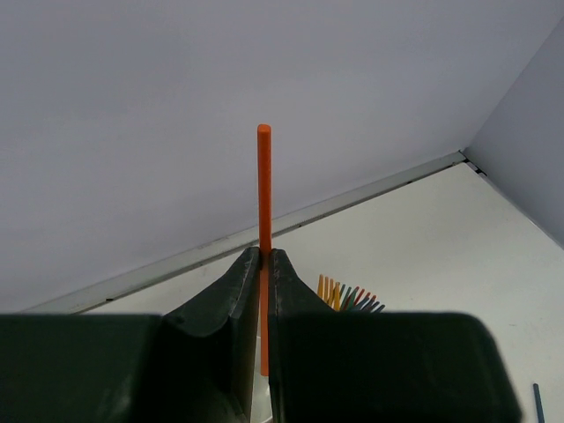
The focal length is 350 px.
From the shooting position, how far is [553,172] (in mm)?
542

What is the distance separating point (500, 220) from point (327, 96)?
370 mm

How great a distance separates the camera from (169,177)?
0.34m

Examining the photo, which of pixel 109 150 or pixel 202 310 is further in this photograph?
pixel 109 150

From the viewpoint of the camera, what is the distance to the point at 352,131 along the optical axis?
43.3 cm

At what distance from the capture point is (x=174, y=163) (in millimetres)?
325

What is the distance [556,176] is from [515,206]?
0.07 meters

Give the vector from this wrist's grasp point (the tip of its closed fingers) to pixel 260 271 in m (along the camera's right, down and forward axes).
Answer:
(-0.002, 0.005, -0.012)

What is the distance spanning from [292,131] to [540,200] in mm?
474

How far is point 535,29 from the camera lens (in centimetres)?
46.1

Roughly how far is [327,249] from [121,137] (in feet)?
0.95

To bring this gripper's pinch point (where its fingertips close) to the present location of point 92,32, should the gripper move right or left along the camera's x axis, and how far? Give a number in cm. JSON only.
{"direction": "left", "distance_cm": 10.8}

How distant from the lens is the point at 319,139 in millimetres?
411

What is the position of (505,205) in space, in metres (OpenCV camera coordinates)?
(0.371, -0.018, 0.558)

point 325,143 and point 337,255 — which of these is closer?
point 325,143

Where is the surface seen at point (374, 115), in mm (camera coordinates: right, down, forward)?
(120, -127, 427)

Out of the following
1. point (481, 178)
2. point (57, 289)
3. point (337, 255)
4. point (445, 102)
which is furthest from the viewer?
point (481, 178)

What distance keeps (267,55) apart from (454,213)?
0.40m

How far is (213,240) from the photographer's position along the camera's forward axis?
46.4cm

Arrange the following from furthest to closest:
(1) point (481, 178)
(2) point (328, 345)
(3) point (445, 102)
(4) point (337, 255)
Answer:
(1) point (481, 178)
(3) point (445, 102)
(4) point (337, 255)
(2) point (328, 345)

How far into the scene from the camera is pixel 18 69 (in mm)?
204

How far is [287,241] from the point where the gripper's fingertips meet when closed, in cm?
31.5

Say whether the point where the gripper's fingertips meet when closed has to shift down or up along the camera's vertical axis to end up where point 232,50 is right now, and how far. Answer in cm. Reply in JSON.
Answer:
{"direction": "up", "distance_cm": 14.5}

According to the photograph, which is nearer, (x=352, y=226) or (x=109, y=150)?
(x=109, y=150)

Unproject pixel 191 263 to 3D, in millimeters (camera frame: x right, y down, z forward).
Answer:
(-110, 60, 437)

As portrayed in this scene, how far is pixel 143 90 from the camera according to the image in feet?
0.83

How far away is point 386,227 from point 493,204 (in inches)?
8.02
